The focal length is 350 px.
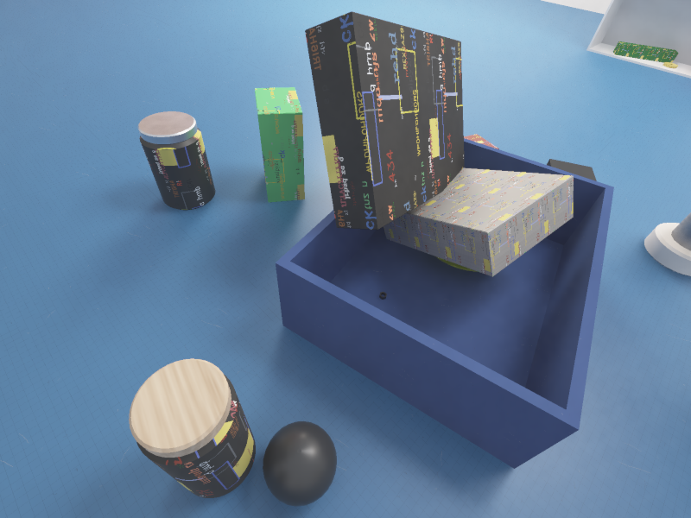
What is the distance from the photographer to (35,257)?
0.51 m

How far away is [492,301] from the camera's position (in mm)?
500

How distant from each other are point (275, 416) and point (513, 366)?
0.951ft

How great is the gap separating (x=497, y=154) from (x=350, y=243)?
28.3cm

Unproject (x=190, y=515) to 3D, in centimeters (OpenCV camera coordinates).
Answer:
(-13.9, 23.0, 31.4)

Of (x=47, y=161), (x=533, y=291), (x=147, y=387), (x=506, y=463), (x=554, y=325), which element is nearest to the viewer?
(x=147, y=387)

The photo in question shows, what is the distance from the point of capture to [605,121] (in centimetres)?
96.5

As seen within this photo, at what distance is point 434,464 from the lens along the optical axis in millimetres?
354

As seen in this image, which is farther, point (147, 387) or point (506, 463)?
point (506, 463)

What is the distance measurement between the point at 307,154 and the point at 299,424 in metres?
0.57

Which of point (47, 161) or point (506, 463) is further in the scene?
point (47, 161)

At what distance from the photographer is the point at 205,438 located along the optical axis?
23.1 cm

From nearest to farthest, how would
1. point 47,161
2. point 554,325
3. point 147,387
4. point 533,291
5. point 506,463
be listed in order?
point 147,387 → point 506,463 → point 554,325 → point 533,291 → point 47,161

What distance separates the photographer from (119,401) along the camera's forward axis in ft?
1.24

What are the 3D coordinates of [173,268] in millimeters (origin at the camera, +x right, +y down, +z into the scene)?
(-250, 13, 509)

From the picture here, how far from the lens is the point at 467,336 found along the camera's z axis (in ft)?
1.50

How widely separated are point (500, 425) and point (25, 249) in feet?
2.18

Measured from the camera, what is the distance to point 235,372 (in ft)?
1.34

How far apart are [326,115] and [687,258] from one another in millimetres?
603

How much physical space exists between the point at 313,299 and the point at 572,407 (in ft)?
0.81

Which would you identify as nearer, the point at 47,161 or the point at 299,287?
the point at 299,287

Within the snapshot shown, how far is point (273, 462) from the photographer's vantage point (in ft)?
0.97

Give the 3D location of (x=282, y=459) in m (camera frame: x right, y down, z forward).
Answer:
(-0.052, 0.168, 0.293)
